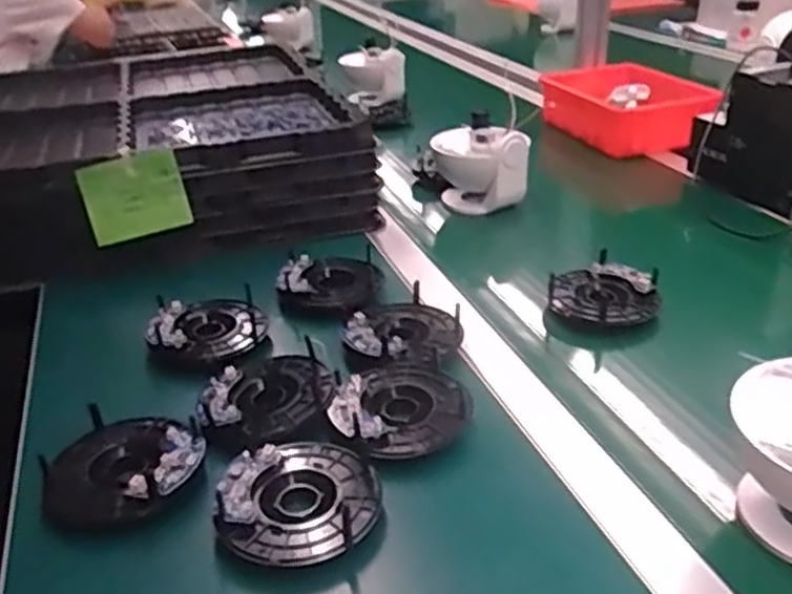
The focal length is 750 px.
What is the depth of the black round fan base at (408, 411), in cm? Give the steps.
Edges: (326, 410), (473, 409)
Physical span ~ 10.7 cm
Span in pixels = sqrt((473 - 326)**2 + (410 - 409)**2) = 147 px
Depth = focal length * physical span / span in pixels = 750 * 10.7 / 147 = 54.6 cm
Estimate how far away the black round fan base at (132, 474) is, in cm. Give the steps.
Edges: (37, 457), (205, 457)
Physical span ~ 11.1 cm
Span in pixels = 205 - 37 = 168 px
Depth = focal length * physical span / span in pixels = 750 * 11.1 / 168 = 49.6 cm
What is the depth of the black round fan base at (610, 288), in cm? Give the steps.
Edges: (547, 290), (657, 290)
Physical span ~ 10.1 cm
Span in pixels = 657 - 547 = 110 px
Depth = focal length * physical span / span in pixels = 750 * 10.1 / 110 = 68.9 cm
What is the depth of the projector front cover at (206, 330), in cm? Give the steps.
Edges: (145, 330), (267, 336)
Physical span ~ 10.8 cm
Span in pixels = sqrt((267 - 145)**2 + (336 - 330)**2) = 122 px
Depth = focal length * physical span / span in pixels = 750 * 10.8 / 122 = 66.4 cm
